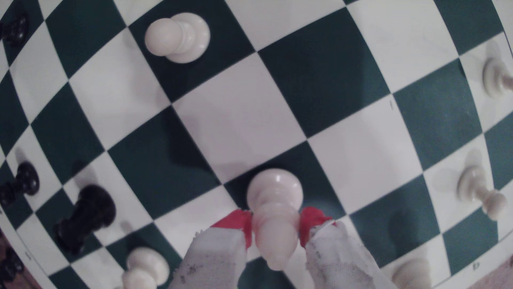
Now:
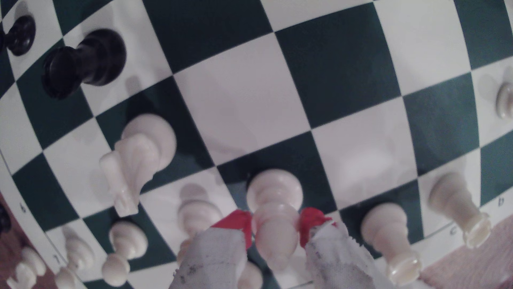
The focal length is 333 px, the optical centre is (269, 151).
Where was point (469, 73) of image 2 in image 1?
[421, 174]
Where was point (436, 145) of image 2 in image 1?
[391, 244]
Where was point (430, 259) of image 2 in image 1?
out of view
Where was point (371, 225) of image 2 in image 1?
out of view
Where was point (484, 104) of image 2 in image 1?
[442, 196]
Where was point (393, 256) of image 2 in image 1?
out of view
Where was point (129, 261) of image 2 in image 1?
out of view
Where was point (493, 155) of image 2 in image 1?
[459, 234]
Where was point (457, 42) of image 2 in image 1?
[404, 149]
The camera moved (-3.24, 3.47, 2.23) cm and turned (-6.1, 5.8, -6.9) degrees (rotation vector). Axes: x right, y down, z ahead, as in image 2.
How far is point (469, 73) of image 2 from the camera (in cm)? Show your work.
Same point in image 1: (421, 174)
Lens distortion: too large to triangulate
Depth by eye: about 10.7 cm
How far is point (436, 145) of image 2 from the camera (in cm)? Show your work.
Same point in image 1: (391, 244)
Lens distortion: too large to triangulate
Depth by eye: about 12.0 cm
